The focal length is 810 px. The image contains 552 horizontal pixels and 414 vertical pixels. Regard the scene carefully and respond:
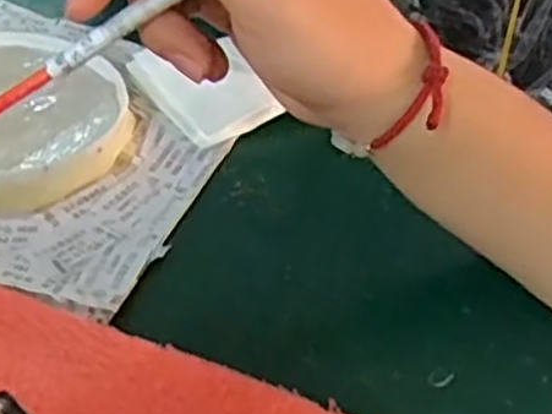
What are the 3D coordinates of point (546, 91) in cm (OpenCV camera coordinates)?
(14.6, -6.2, 44.8)

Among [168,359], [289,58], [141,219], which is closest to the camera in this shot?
[289,58]

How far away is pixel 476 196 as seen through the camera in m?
0.294

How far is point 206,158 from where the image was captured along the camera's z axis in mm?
379

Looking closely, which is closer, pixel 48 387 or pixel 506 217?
pixel 48 387

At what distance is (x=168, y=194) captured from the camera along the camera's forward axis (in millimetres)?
359

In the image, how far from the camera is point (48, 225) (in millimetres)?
330

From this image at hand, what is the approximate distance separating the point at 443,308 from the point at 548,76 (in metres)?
0.172

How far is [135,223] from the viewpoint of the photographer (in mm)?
341

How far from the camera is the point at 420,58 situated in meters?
0.272

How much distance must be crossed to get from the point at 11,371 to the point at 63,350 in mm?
19

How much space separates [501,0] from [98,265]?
0.254m

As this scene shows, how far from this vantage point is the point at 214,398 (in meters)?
0.269

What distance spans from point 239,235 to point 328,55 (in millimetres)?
120

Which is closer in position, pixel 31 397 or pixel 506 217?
pixel 31 397

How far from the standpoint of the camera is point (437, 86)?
0.267 meters

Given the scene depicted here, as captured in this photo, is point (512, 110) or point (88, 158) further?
point (88, 158)

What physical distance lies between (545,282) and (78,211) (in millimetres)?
191

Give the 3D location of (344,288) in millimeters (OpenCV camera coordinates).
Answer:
(28, 34, 337)

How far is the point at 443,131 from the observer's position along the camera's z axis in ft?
0.902

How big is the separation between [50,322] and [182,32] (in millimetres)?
113

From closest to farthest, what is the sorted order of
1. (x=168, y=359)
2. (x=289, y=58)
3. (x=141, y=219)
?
(x=289, y=58), (x=168, y=359), (x=141, y=219)

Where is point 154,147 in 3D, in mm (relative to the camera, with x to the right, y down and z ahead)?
(-58, -28, 384)
